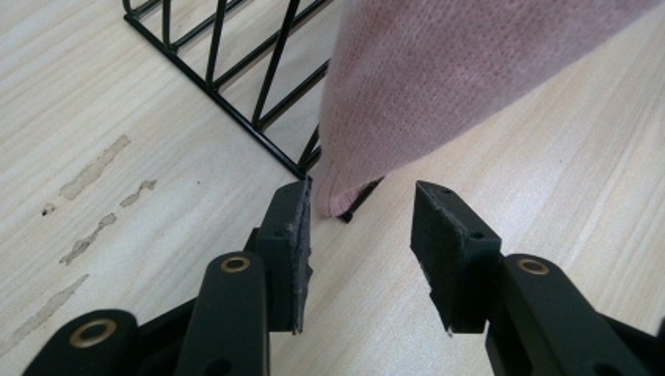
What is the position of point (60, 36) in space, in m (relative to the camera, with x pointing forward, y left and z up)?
(0.178, 0.144, 0.080)

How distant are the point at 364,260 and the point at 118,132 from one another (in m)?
0.137

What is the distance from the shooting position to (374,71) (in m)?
0.083

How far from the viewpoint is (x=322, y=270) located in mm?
160

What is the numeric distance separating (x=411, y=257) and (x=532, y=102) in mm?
118

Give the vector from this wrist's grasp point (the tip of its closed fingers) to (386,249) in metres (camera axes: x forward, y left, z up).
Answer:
(0.053, -0.017, -0.023)

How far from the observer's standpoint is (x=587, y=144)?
0.192m

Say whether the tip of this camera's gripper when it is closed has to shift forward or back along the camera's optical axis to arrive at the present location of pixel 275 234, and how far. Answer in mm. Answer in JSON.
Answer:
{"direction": "back", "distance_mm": 38}

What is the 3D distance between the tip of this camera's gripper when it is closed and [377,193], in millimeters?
61

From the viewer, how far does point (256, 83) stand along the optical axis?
181 mm

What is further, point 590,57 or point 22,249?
point 590,57

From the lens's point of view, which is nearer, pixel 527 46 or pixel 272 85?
pixel 527 46

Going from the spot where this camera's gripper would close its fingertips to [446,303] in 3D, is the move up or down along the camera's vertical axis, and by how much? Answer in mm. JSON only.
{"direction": "down", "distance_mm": 21}

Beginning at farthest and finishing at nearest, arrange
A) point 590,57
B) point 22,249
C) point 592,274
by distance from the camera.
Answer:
point 590,57
point 592,274
point 22,249

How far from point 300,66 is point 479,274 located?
0.492ft

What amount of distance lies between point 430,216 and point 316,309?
0.280 feet

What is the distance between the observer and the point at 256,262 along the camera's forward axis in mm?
71

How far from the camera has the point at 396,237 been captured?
0.168m

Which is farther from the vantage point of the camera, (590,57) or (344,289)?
(590,57)

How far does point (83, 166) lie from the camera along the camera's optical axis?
16.2 cm

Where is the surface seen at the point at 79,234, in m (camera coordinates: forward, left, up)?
(0.153, 0.115, -0.021)

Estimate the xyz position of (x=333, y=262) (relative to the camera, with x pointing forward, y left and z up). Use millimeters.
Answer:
(162, 0, -35)

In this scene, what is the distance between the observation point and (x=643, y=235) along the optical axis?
0.181m

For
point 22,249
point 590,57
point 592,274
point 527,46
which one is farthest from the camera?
point 590,57

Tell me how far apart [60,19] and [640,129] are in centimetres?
33.1

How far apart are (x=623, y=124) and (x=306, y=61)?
188 mm

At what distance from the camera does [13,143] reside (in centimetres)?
16.1
